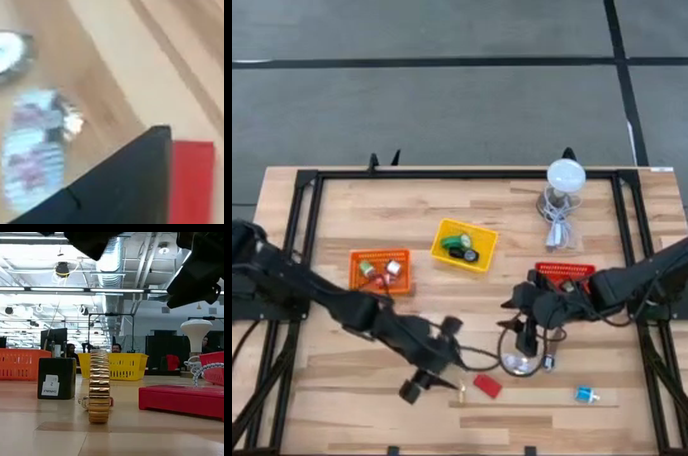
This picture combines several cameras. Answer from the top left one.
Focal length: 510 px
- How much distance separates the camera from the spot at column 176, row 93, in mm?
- 304 mm
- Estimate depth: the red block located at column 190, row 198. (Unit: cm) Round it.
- 25 cm
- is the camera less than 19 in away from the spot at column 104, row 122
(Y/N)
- Y
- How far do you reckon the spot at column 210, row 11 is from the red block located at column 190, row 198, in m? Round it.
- 0.14 m
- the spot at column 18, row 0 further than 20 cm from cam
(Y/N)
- Y
